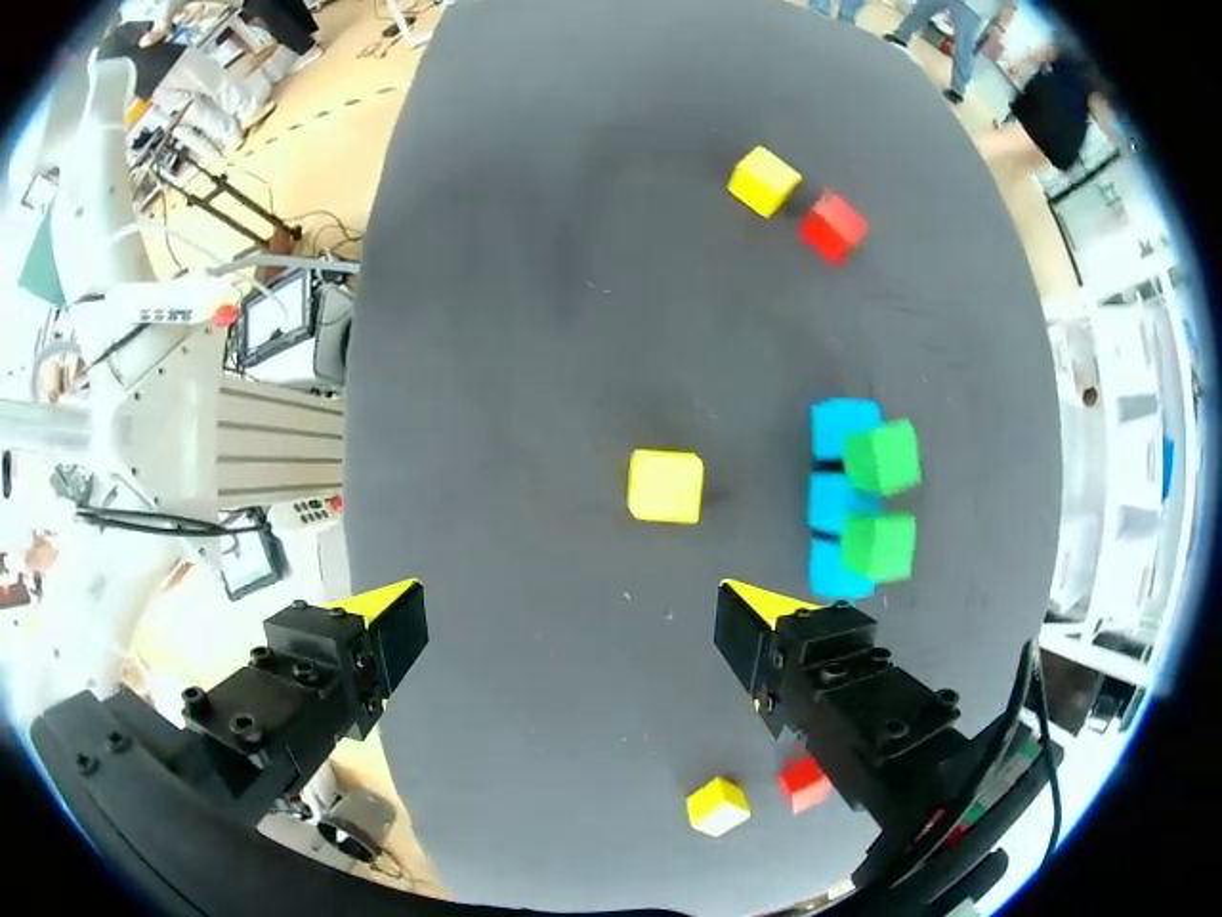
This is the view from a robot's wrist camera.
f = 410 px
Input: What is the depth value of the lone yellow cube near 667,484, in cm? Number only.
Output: 17.9
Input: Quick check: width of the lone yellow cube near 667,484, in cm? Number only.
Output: 3.5
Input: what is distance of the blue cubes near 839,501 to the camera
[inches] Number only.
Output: 7.0
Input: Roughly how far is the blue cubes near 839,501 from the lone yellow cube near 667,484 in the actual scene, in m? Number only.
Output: 0.096
